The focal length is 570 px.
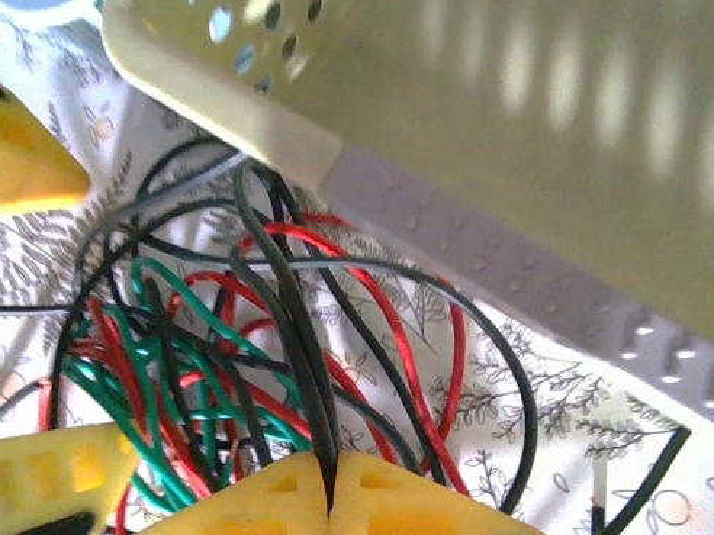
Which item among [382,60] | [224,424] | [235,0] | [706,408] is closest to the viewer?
[706,408]

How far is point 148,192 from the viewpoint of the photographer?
0.644 ft

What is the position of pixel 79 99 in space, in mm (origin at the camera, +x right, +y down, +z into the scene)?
(-107, -65, 211)

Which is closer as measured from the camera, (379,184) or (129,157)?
(379,184)

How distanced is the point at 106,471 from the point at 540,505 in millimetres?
116

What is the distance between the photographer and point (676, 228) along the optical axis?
166mm

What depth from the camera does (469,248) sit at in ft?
0.31

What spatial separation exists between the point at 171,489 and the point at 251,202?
3.70 inches

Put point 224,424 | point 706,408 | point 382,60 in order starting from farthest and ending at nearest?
point 382,60 > point 224,424 > point 706,408

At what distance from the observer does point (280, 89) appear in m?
0.18

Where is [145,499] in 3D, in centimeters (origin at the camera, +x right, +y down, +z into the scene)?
(-6.5, 7.1, 16.8)

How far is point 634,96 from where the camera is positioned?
17.5 centimetres

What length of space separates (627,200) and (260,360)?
11.7cm

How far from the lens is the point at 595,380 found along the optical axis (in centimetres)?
16.4

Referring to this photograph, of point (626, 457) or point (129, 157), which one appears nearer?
point (626, 457)

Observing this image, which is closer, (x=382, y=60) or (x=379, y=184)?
(x=379, y=184)

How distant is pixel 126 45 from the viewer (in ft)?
0.36

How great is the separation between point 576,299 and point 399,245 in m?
0.03

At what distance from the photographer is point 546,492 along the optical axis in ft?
0.53

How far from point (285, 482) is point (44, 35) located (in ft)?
0.72

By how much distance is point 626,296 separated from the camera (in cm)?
8.8

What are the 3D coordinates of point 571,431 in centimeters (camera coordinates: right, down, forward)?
(6.0, 4.6, 16.3)
